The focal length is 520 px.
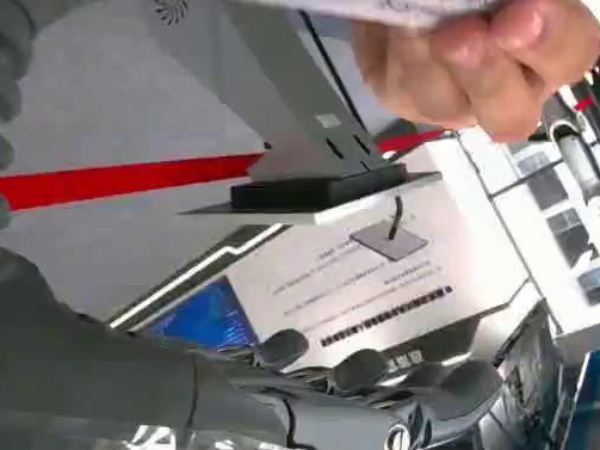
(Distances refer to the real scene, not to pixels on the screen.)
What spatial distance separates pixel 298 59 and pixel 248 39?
0.117 metres

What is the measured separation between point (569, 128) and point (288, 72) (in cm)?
117.6

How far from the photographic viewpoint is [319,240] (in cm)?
544.5

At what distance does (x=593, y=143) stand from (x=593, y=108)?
131 millimetres

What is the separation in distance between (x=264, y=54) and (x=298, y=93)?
0.093 meters

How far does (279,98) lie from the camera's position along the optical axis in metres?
0.946

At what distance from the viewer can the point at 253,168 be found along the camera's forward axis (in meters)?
1.024

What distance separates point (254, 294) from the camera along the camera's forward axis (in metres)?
5.757

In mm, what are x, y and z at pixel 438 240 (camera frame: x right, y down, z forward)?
(1295, 146, 4717)

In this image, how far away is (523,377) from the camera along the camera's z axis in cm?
284.4

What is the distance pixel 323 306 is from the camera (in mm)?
5474

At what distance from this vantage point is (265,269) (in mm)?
5684

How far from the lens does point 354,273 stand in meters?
5.304

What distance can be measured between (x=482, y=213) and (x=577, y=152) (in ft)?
9.529

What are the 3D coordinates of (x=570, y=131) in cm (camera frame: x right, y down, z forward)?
(92.7, -32.0, 169.5)

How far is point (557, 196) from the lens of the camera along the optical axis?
4153mm

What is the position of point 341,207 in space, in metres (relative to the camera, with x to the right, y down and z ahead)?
(0.065, -0.027, 0.788)
